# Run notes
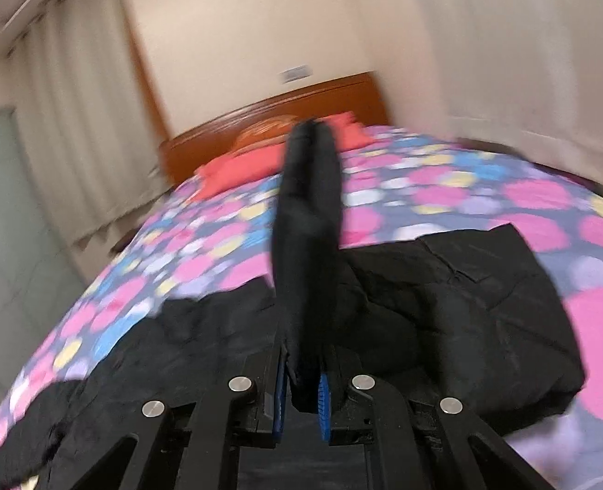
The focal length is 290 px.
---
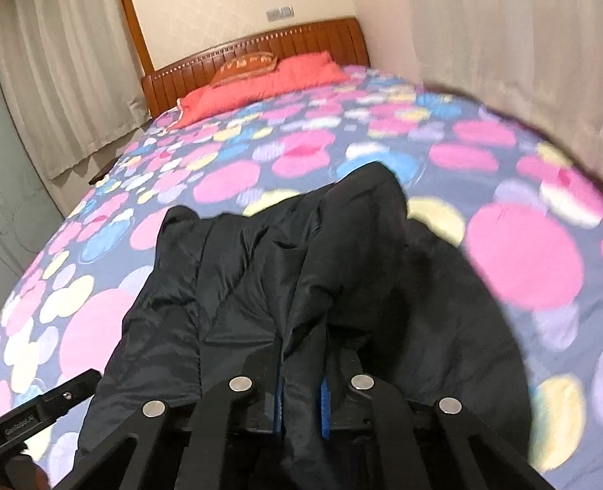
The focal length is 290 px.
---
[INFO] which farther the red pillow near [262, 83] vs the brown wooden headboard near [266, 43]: The brown wooden headboard.
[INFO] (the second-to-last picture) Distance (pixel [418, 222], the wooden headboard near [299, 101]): 1365 mm.
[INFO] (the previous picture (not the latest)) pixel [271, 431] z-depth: 63 mm.
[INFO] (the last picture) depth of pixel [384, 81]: 1050 mm.
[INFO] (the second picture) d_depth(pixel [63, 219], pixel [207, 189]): 1350 mm.
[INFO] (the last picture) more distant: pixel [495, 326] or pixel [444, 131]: Pixel [444, 131].
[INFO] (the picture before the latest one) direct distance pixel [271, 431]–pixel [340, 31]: 1938 mm.
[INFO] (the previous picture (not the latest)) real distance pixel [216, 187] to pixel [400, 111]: 1047 mm.
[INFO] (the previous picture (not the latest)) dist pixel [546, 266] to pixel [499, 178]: 328 mm.
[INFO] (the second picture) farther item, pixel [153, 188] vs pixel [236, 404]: Pixel [153, 188].
